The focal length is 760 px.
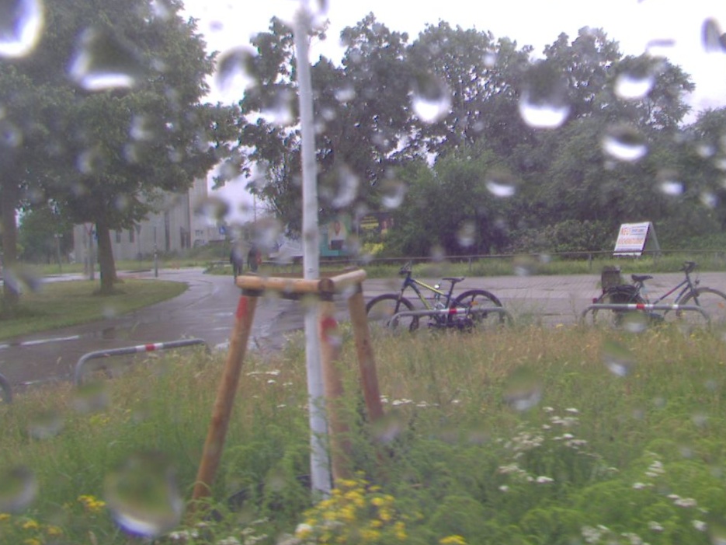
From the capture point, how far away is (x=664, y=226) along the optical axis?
1476 inches

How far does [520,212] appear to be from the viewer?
4274cm

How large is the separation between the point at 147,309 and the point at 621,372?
15885 mm

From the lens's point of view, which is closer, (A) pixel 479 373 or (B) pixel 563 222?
(A) pixel 479 373

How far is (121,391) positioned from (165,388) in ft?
1.12

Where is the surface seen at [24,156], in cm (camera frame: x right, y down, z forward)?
(-787, -264, 1923)

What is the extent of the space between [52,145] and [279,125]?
3575 cm

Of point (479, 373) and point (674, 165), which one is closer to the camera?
point (479, 373)

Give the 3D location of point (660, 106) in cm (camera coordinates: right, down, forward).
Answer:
(1834, -984, 4492)

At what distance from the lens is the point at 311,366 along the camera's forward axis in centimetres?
714

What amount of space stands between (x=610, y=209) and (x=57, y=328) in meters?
32.4

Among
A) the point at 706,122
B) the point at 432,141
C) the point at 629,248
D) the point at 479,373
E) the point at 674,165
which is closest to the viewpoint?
the point at 479,373

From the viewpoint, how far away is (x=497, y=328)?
838cm

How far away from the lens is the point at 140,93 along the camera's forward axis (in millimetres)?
18663

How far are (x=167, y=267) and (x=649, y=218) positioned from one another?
47.4 m

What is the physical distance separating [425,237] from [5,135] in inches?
1060

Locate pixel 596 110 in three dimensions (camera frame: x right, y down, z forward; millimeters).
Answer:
(16373, -10937, 51449)

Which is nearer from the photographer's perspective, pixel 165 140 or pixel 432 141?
pixel 165 140

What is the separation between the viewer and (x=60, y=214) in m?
30.1

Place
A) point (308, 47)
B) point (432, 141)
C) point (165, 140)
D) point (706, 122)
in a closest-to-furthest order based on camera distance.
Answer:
1. point (308, 47)
2. point (165, 140)
3. point (706, 122)
4. point (432, 141)

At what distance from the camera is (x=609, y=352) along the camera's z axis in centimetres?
667

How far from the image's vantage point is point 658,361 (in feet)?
20.5

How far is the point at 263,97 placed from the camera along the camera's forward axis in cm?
5056
